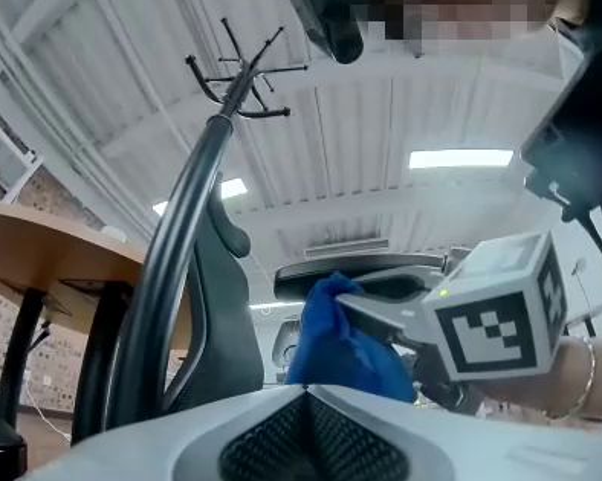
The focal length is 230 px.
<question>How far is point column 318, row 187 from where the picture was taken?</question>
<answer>3.02m</answer>
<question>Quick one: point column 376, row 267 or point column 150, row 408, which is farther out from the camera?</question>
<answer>point column 376, row 267</answer>
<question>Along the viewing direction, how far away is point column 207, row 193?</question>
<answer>0.31m</answer>
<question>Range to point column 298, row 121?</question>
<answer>2.33m</answer>
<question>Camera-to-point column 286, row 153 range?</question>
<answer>2.63m</answer>
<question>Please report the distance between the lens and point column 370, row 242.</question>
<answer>3.72m</answer>
